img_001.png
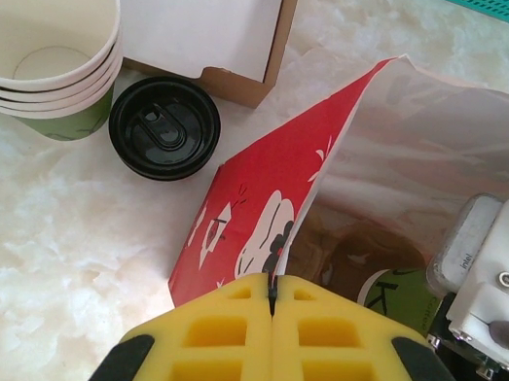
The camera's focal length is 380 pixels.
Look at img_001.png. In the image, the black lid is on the left.
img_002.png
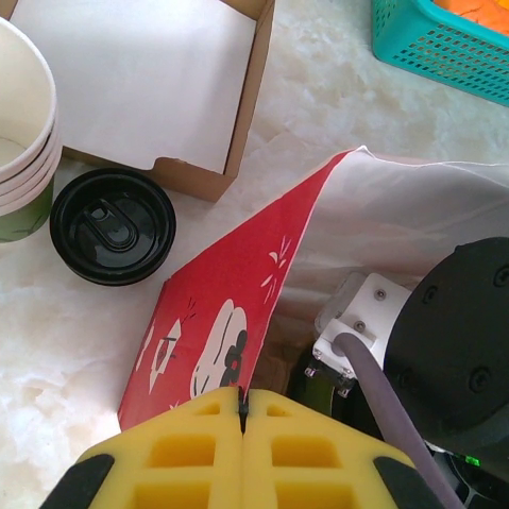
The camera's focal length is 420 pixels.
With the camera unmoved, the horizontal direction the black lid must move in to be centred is right.
